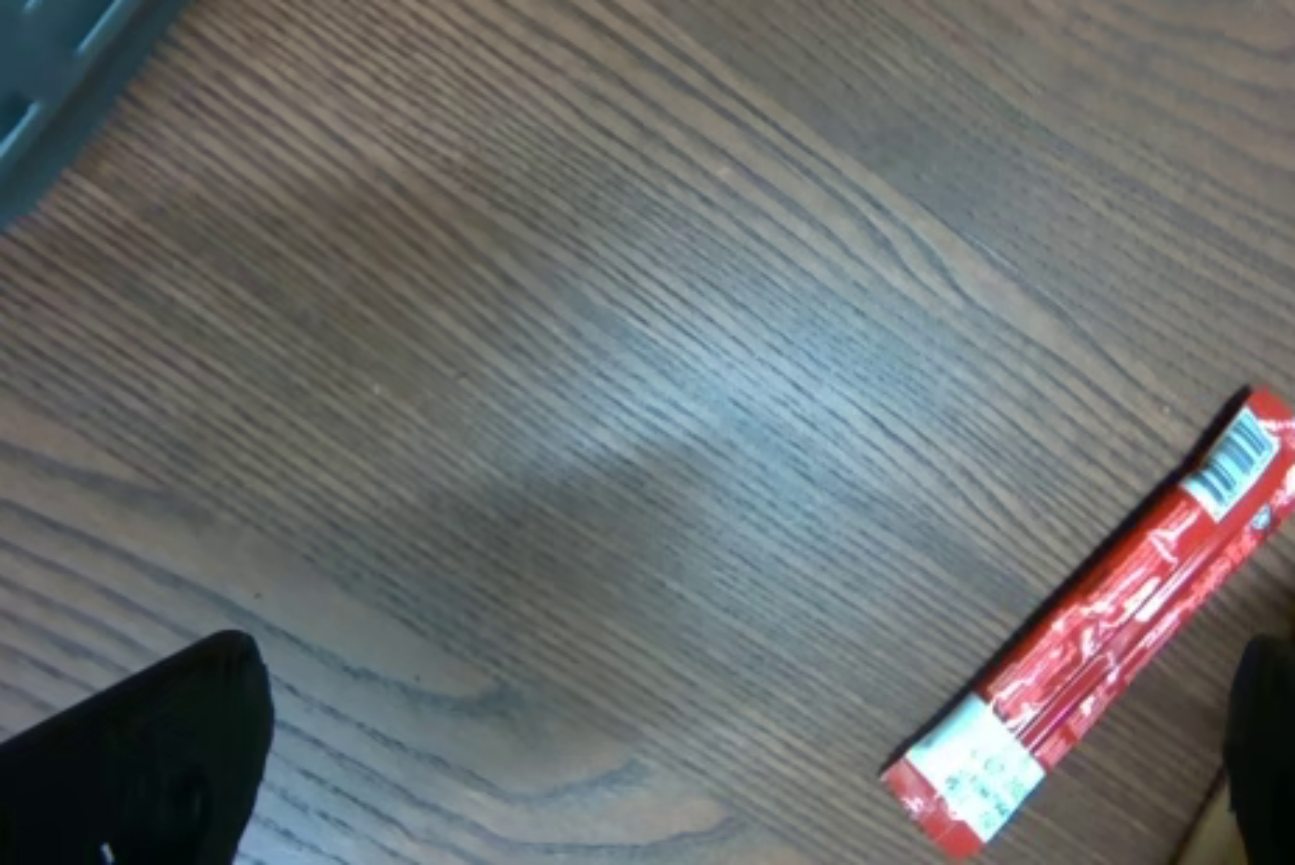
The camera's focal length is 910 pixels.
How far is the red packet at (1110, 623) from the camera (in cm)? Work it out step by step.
Physical size ≈ 2.8 cm
Edge pixels: (1073, 588), (1148, 660)
Size in pixels = sqrt((1148 - 1073)^2 + (660 - 588)^2) = 104 px
Depth = focal length * physical size / size in pixels = 910 * 2.8 / 104 = 24.5 cm
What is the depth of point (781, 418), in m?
0.235
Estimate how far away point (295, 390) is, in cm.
21.0
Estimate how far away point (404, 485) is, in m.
0.215
